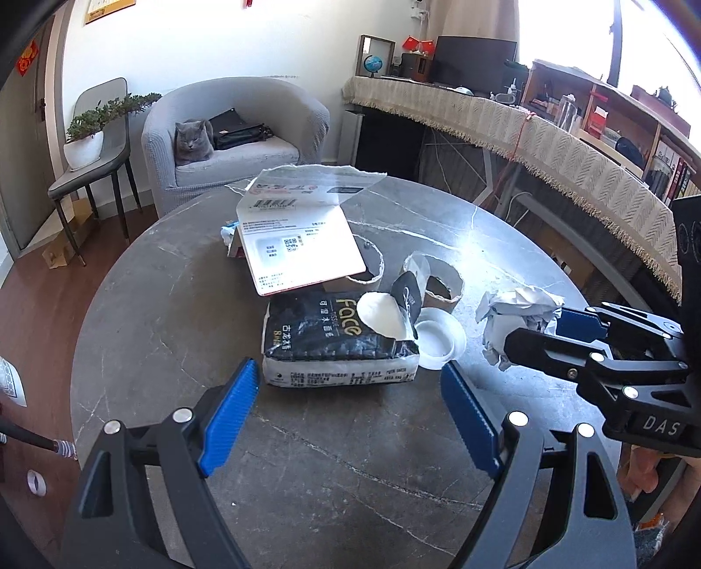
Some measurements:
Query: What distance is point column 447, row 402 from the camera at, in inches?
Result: 4.0in
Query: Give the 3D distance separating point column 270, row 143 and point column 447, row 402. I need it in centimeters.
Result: 114.7cm
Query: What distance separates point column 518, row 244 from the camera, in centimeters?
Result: 28.8cm
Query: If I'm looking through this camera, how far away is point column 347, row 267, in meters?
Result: 0.166m
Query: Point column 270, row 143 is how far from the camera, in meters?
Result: 0.969m
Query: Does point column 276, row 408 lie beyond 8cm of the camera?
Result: yes
